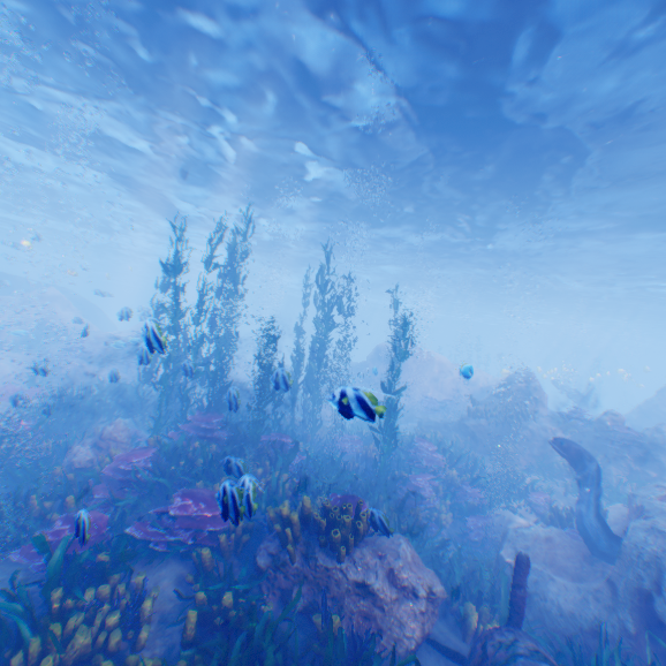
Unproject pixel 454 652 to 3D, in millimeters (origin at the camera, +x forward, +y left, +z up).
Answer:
(5820, -1928, -5032)

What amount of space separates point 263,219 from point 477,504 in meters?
22.1

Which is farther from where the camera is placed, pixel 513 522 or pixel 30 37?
pixel 30 37

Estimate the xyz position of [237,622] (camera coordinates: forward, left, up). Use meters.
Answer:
(5.60, 1.40, -4.30)

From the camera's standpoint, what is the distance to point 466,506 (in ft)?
38.9

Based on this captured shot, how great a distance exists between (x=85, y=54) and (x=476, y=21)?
12.1 metres

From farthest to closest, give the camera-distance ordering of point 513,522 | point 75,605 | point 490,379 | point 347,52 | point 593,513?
point 490,379, point 513,522, point 347,52, point 593,513, point 75,605

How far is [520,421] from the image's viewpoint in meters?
15.9

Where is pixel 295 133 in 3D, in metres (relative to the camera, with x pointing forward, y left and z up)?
(14.70, 1.47, 8.01)

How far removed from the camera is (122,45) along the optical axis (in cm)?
1145

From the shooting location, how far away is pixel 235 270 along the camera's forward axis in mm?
13906

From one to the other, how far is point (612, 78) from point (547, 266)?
1969 cm

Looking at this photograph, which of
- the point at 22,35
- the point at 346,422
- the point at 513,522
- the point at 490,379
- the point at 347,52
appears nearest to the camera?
the point at 347,52

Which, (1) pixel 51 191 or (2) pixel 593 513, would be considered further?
(1) pixel 51 191

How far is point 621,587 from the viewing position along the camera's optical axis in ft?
22.2

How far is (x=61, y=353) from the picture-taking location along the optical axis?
22229 millimetres

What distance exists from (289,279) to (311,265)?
39.1 ft

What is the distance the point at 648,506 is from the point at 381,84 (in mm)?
13672

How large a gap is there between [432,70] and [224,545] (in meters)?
12.8

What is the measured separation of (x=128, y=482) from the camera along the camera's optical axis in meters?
8.68

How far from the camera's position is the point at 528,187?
52.3ft

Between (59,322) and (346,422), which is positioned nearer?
(346,422)

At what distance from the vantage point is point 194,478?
8697 mm
